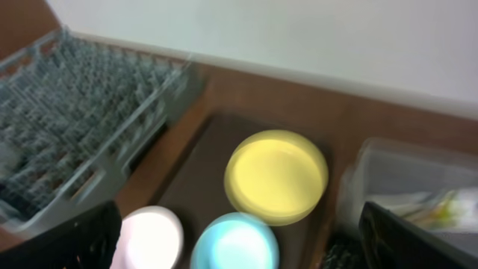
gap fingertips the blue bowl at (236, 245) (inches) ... 13.6
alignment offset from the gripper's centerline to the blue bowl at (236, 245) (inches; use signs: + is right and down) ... (-0.1, 10.5)
